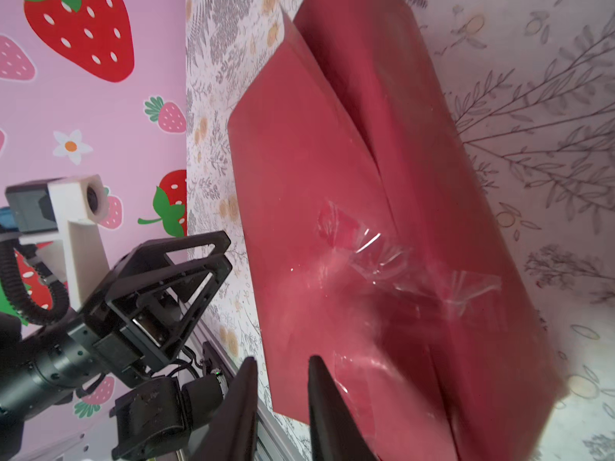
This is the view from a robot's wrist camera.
Query: 20 centimetres — is the spot at x=41, y=80 closer than that to the camera?
Result: no
Query: How far into the scene is the spot at x=314, y=159, counting from the camera? (in cm) Just the number.
Result: 12.2
Query: Tell me the distance from the camera to the spot at x=368, y=198. (in cm) Just the number.
Result: 10.3
Query: Where along the depth axis is the spot at x=22, y=23, counting from the camera? (in cm) Just the number.
Result: 39.3
Query: Roughly how far is the spot at x=314, y=159 from the spot at x=22, y=23 in the actual scene? (in cm) Just the number.
Result: 64.6
Query: Please compare the spot at x=531, y=198 and the spot at x=336, y=124 and say which is nearer to the camera.
Result: spot at x=336, y=124
Query: Is the separation between the spot at x=544, y=146 and the camera under 6 centimetres?
Result: no
